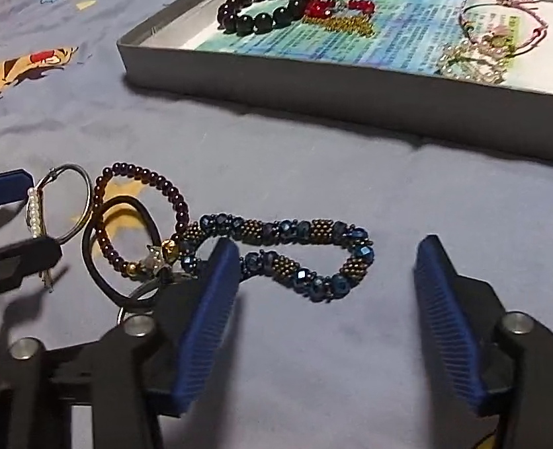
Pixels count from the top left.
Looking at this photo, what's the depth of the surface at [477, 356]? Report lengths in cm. 7.1
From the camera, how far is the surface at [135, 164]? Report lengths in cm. 20.7
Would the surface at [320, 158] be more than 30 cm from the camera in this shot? Nope
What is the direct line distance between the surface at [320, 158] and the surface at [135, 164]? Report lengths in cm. 9.9
